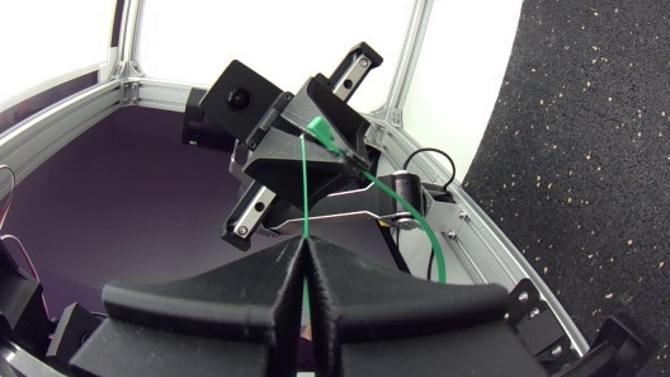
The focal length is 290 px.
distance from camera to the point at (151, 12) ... 21 in
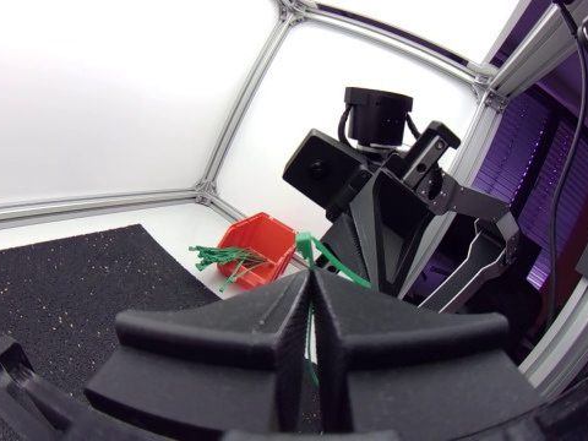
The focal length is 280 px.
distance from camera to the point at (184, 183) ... 35 in
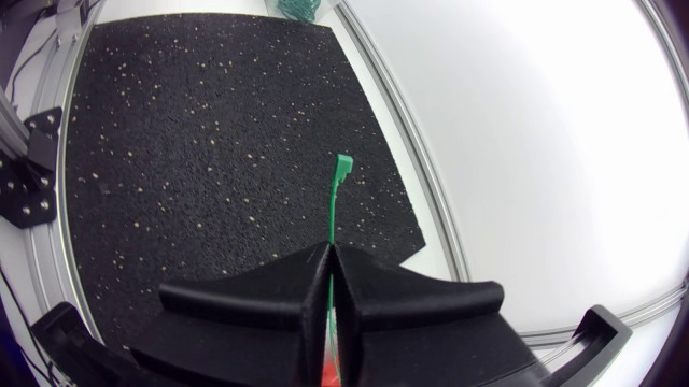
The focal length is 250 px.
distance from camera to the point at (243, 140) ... 13 in
